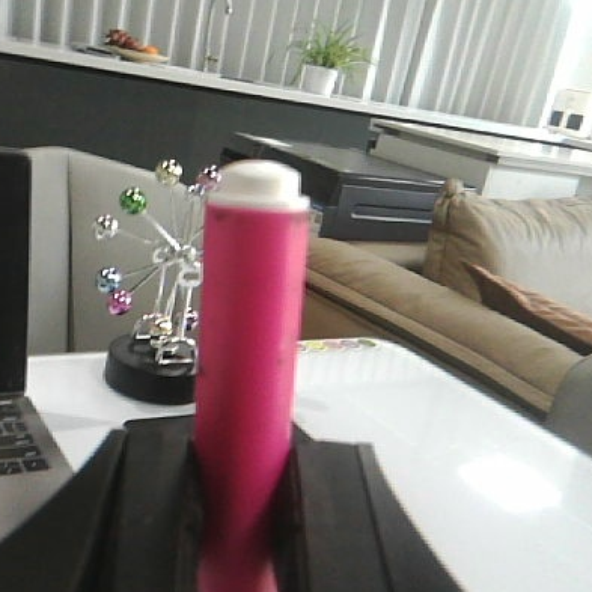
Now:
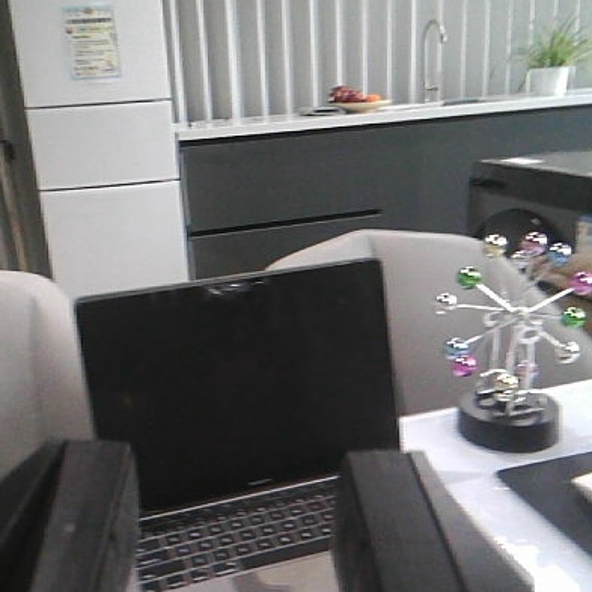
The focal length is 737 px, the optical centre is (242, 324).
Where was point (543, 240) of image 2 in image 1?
[219, 177]
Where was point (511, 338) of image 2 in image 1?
[175, 279]
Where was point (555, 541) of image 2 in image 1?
hidden
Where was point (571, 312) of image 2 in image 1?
hidden
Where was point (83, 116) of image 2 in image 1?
out of view
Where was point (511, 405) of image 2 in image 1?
[161, 353]
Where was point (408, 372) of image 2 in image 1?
[86, 314]
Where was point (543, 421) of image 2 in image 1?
[191, 372]
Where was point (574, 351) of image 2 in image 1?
hidden
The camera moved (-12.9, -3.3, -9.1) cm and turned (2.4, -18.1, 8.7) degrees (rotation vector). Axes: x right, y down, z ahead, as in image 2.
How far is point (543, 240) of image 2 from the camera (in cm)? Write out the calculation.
Same point in image 1: (219, 177)
Lens distortion: small
With the camera's turn undone = (219, 177) rotated by (-2.4, 18.1, -8.7) degrees = (435, 191)
Disparity in x = 435 - 543 = -108 px
Pixels from centre = 435 - 242 = 193 px
Depth = (focal length * move right - pixels from centre * move ahead) / disparity = (737 * (-12.9) - 193 * (-9.1)) / (-108) = (-9507.3 - (-1756.3)) / (-108) = -7751 / (-108) = 71.8 cm
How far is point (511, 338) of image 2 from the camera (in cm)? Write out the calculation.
Same point in image 1: (175, 279)
Lens distortion: small
With the camera's turn undone = (175, 279) rotated by (-2.4, 18.1, -8.7) degrees = (406, 302)
Disparity in x = 406 - 511 = -105 px
Pixels from centre = 406 - 242 = 164 px
Depth = (focal length * move right - pixels from centre * move ahead) / disparity = (737 * (-12.9) - 164 * (-9.1)) / (-105) = (-9507.3 - (-1492.4)) / (-105) = -8014.9 / (-105) = 76.3 cm
